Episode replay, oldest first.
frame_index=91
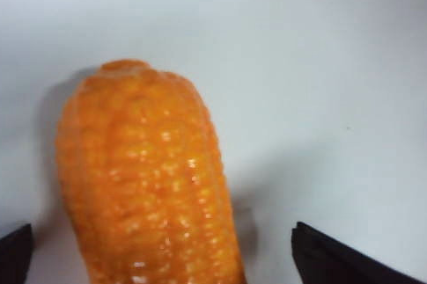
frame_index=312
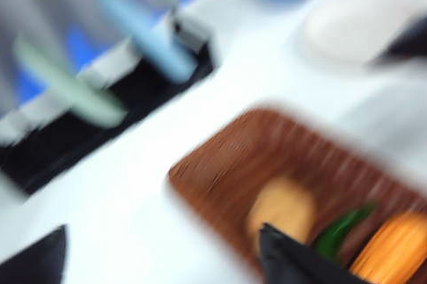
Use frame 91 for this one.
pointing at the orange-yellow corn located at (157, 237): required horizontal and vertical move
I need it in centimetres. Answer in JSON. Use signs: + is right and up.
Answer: {"right_cm": -0.2, "up_cm": 1.6}
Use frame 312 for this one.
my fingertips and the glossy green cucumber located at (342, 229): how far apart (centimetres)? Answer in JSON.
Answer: {"answer_cm": 36.5}
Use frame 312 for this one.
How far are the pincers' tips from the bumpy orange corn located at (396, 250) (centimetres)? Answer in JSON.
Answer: {"answer_cm": 34.1}
